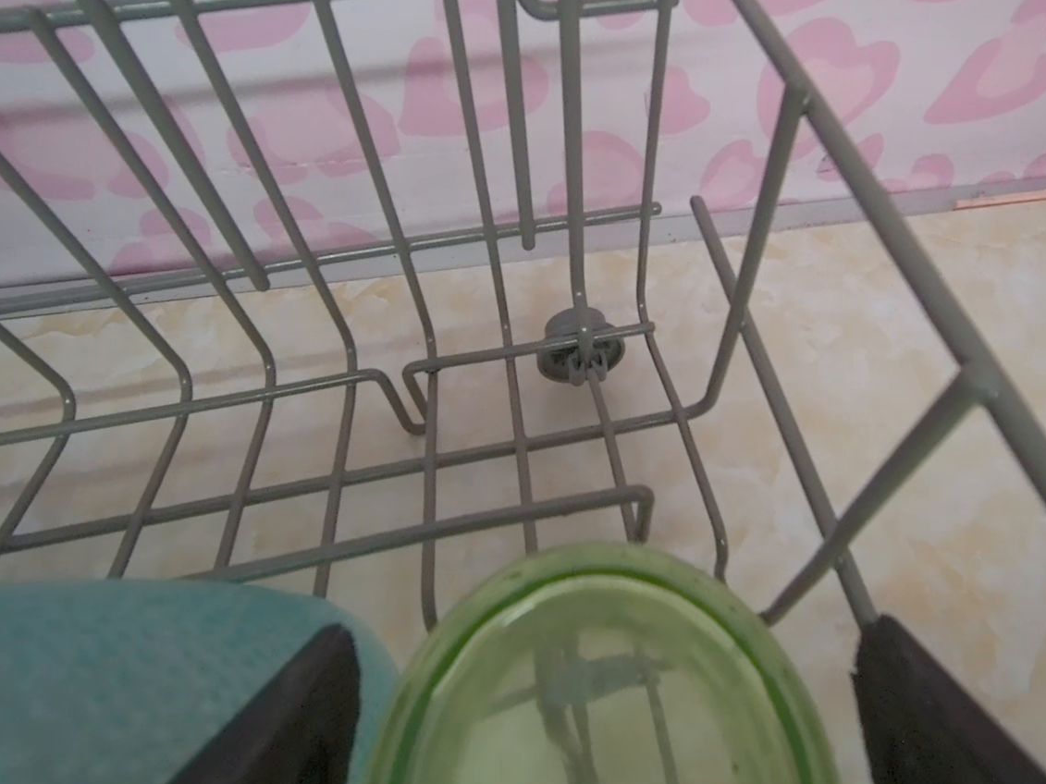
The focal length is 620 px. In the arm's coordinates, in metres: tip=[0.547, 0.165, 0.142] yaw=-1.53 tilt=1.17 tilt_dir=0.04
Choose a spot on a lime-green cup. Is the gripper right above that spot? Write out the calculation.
Lime-green cup: pixel (602, 728)
Spot straight below the gripper: (594, 660)
Gap right in the image ~ 0.001 m
Gap up in the image ~ -0.008 m
Image right, in the arm's axes = (cos(yaw), sin(yaw)) = (cos(-1.53), sin(-1.53)) = (0.041, -0.999)
Image up, in the arm's axes = (-sin(yaw), cos(yaw)) = (0.999, 0.041)
Move = gap right * image right + gap up * image up = 0.001 * (0.041, -0.999) + (-0.008) * (0.999, 0.041) = (-0.008, -0.001) m
New position = tip + move = (0.547, 0.165) + (-0.008, -0.001) = (0.539, 0.164) m
Distance to move = sqrt((-0.008)**2 + (-0.001)**2) = 0.008 m
Lined up (within 0.02 m)? 0.008 < 0.02, so yes
